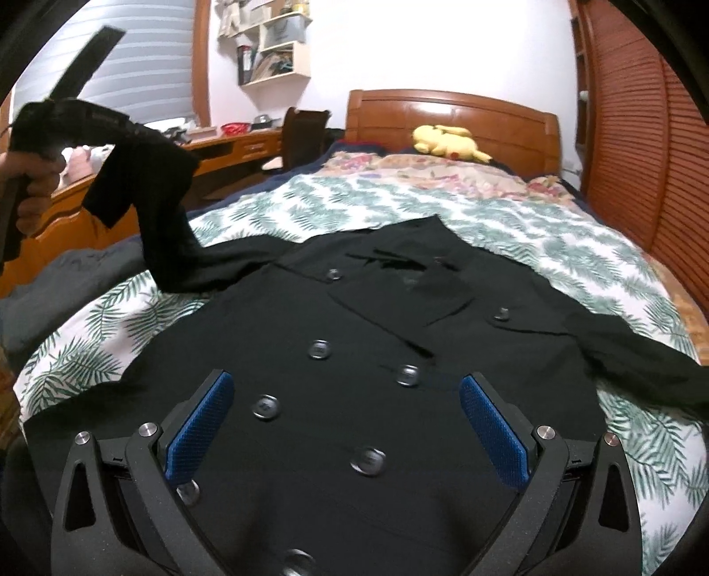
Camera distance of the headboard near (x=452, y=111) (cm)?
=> 134.7
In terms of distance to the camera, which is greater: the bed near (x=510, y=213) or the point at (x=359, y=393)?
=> bed near (x=510, y=213)
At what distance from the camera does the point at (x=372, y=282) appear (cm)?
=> 35.7
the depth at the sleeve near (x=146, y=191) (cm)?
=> 21.0
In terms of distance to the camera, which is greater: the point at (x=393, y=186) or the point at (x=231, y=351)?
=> point at (x=393, y=186)
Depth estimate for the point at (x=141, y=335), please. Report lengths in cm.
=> 28.3
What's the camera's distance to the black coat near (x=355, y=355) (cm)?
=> 25.5
